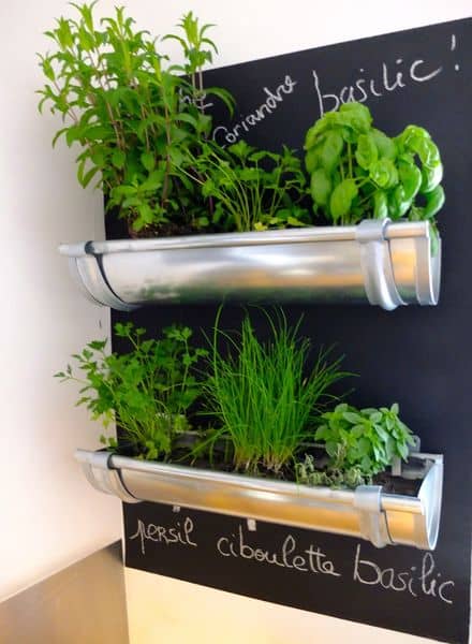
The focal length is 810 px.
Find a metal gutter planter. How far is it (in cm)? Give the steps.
Pixel: (266, 267)
Opposite edges: (73, 271), (440, 261)
Apparent size = √((440 - 73)² + (271 - 261)²) = 367 px
Real size ≈ 53.6 cm
Distance = focal length · real size / apparent size = 810 · 53.6 / 367 = 118.3 cm
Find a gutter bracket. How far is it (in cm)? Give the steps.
Pixel: (378, 264)
Opposite edges: (368, 219), (387, 310)
Apparent size = √((387 - 368)² + (310 - 219)²) = 93 px
Real size ≈ 12.8 cm
Distance = focal length · real size / apparent size = 810 · 12.8 / 93 = 111.5 cm
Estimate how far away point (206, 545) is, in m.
1.51
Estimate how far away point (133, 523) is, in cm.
159.0
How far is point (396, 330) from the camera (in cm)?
131.4
